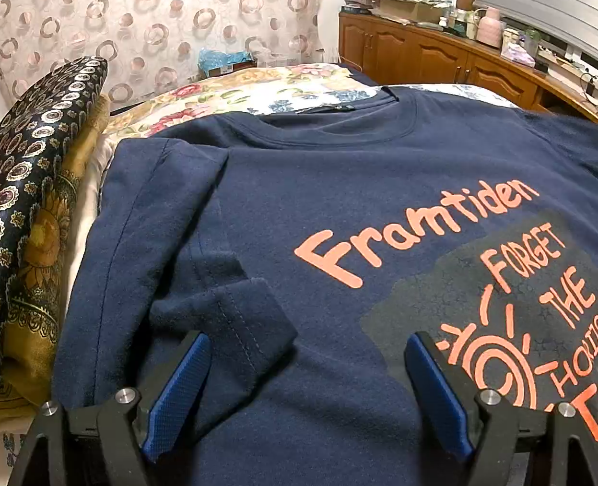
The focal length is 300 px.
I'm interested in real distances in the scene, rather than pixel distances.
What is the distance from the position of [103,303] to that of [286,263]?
8.5 cm

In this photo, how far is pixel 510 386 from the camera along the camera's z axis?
91mm

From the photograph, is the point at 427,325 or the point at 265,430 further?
the point at 427,325

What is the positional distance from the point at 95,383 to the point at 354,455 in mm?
100

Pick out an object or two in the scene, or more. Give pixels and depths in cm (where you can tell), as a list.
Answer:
- curtain (147, 11)
- navy T-shirt (363, 208): 16.1 cm

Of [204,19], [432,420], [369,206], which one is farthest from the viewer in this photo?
[204,19]

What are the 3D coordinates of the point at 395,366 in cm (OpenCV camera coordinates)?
(3.7, 4.7, 10.2)

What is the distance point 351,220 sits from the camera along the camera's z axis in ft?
0.508

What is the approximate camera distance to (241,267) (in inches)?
5.14

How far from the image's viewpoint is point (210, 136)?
0.201m

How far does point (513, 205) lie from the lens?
16.5 centimetres

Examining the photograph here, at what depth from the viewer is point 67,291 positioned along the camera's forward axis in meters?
0.118

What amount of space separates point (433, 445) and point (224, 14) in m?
1.988

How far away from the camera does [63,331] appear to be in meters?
0.093

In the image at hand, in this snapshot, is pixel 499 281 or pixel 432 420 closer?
pixel 432 420

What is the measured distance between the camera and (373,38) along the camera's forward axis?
147.5 centimetres

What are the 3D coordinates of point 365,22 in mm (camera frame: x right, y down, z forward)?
(403, -1398, 1459)

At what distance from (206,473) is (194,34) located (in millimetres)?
1942
